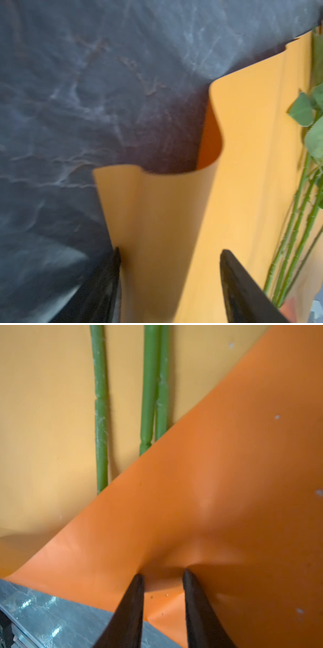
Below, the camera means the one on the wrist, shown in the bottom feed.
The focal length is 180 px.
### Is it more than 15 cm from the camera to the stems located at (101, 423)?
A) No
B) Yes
A) No

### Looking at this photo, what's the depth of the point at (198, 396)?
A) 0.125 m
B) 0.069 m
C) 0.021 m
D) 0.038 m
B) 0.069 m

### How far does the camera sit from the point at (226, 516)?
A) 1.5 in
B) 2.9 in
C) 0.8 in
B) 2.9 in

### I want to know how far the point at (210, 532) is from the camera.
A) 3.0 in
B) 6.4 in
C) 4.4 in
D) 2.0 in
A) 3.0 in

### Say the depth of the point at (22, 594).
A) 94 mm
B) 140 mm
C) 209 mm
C) 209 mm

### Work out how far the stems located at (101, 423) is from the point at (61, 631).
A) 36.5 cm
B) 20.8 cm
B) 20.8 cm

